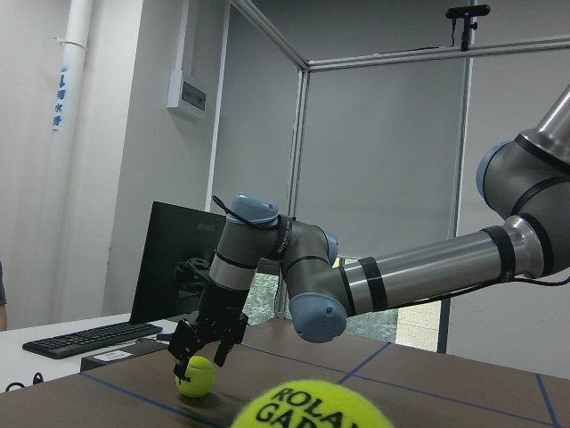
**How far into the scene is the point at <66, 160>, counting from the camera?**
~245.1 centimetres.

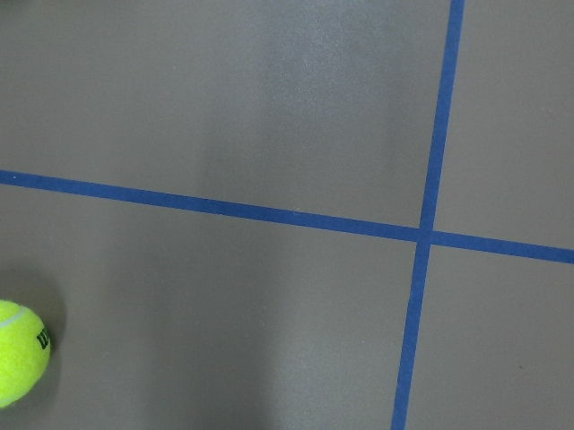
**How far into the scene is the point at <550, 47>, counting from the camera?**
~30.6 centimetres.

